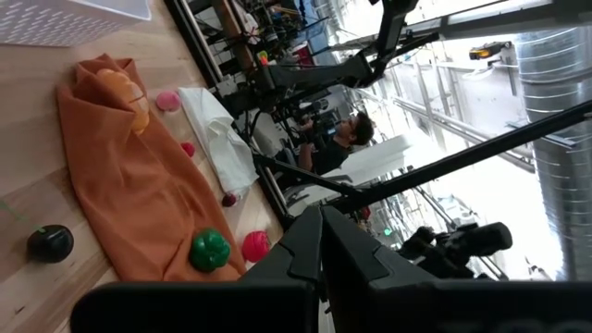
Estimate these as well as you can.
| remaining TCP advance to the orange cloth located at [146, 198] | 19 centimeters |
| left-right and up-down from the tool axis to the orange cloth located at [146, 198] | 17 centimeters left, then 8 centimeters down |
